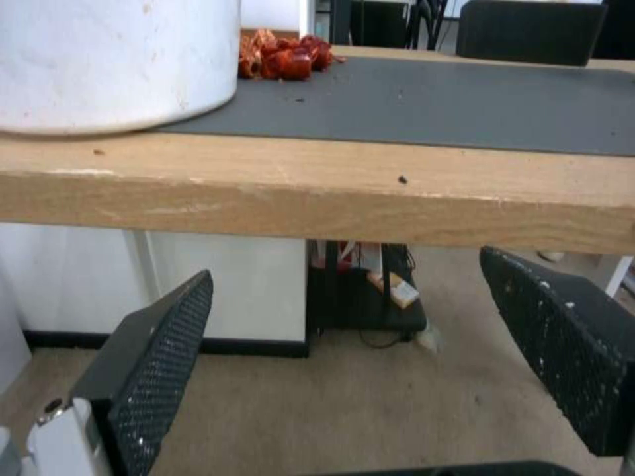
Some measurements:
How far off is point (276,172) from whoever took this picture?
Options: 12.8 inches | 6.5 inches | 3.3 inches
6.5 inches
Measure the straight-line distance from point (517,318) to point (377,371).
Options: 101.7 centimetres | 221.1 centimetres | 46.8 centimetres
101.7 centimetres
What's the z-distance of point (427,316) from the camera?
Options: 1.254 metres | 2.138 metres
1.254 metres
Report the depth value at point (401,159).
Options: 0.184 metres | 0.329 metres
0.184 metres
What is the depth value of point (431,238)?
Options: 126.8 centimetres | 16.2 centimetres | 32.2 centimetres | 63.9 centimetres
16.2 centimetres
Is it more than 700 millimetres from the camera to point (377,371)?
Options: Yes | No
Yes
